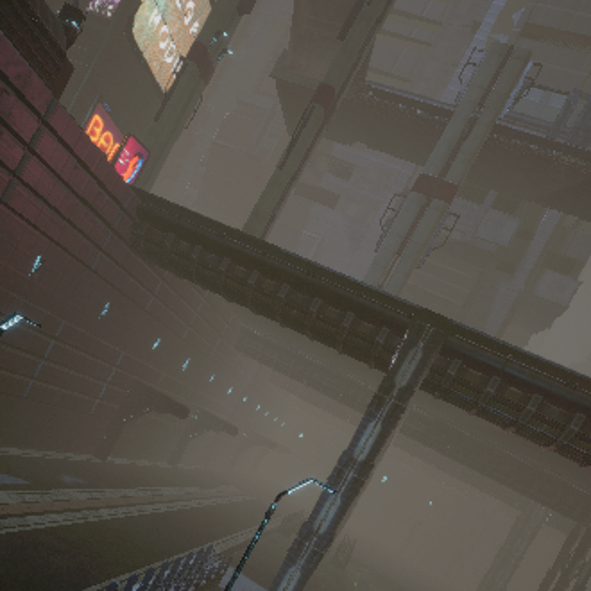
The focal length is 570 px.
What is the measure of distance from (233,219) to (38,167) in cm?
4698

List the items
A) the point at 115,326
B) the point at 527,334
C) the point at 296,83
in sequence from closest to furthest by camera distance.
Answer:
the point at 115,326, the point at 296,83, the point at 527,334

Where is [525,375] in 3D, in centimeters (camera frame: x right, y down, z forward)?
(732, 281, 2035)

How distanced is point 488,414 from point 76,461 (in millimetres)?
18409

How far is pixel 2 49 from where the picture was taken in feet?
51.3

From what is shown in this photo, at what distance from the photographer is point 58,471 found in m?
22.5

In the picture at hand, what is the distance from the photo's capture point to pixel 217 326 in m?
38.8

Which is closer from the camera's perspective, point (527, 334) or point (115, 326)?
point (115, 326)

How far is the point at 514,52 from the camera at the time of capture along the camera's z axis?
36.2m

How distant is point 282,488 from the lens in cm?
7111

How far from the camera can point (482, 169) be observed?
39.9m

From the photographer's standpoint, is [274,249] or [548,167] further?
[548,167]

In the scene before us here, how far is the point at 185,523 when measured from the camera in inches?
1018

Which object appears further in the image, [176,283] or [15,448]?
[176,283]

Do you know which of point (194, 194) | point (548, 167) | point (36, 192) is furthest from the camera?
point (194, 194)

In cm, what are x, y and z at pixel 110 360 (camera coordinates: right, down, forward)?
(-915, 320, 2707)

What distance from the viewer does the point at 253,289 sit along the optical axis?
2302 cm

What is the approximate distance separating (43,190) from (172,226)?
6078 mm

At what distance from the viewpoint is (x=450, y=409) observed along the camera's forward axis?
34.9 m

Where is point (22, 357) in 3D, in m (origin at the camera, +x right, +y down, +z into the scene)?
(-10.56, 2.31, 20.66)

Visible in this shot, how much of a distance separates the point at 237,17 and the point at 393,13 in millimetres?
29370

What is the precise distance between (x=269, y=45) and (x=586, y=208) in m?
44.4

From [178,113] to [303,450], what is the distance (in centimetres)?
5489
